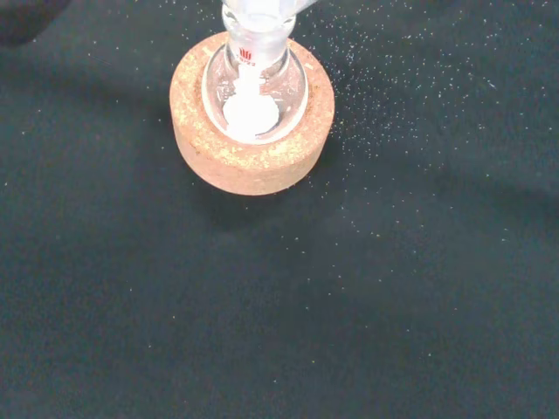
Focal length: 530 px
What's the distance to the round-bottom flask at (253,83) from the camera position?
(1) 229 mm
(2) 106 mm
Answer: (1)
Depth comparison between the spot at (164,273) and the spot at (540,38): which is farther?
(1) the spot at (540,38)
(2) the spot at (164,273)
Answer: (1)
Distance of the spot at (380,141) from the lens?
(1) 287 mm
(2) 157 mm
(3) 525 mm
Answer: (1)
